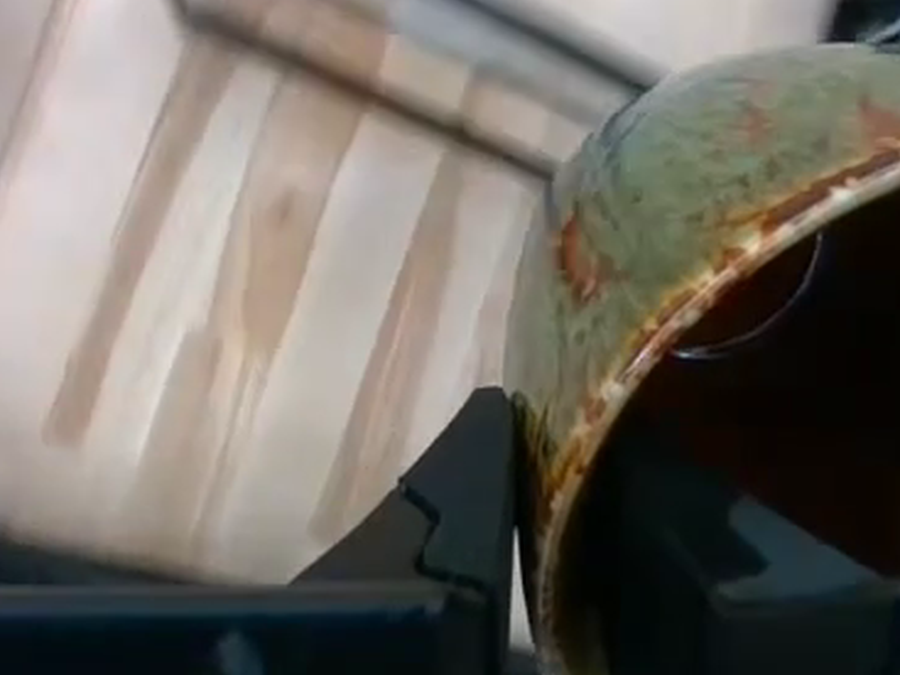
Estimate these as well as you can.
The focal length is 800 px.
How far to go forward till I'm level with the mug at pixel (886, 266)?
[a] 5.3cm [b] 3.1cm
a
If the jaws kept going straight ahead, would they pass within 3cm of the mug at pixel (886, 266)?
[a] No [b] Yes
a
